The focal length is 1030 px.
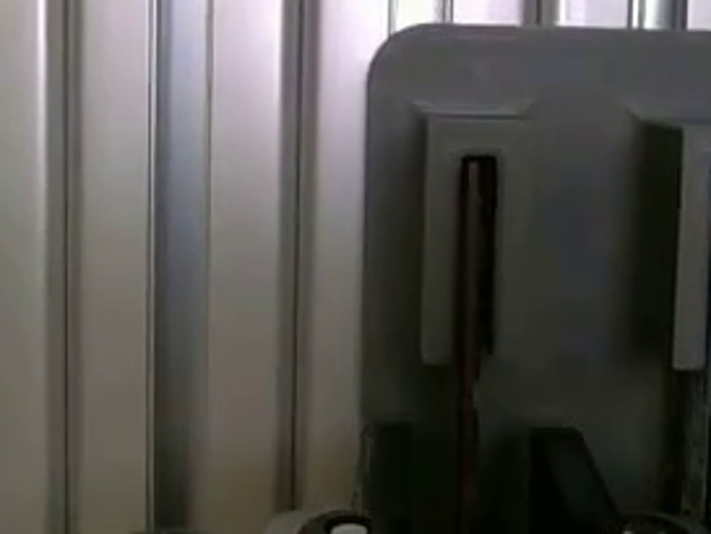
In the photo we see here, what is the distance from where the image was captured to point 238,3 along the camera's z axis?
0.17 m

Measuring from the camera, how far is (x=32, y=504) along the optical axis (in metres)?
0.18

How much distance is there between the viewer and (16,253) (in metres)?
0.18

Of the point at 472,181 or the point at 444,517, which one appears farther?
the point at 444,517

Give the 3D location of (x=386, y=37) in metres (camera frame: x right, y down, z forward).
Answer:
(0.005, -0.037, 0.163)

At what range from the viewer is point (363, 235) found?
0.559ft

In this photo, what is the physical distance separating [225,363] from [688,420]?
77 millimetres

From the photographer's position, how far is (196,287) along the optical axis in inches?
7.01

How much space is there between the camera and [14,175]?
17.5 centimetres

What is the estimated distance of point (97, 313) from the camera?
17.8cm

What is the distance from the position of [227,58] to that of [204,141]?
0.048 feet

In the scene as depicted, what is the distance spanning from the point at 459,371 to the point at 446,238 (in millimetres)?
23

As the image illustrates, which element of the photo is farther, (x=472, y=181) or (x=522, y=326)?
(x=522, y=326)

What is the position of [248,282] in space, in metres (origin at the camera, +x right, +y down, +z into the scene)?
(-0.018, 0.002, 0.177)

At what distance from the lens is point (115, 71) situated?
17.2cm

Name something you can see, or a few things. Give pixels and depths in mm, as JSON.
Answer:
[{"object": "ram", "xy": [475, 274], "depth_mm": 149}]

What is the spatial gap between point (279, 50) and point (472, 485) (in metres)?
0.08
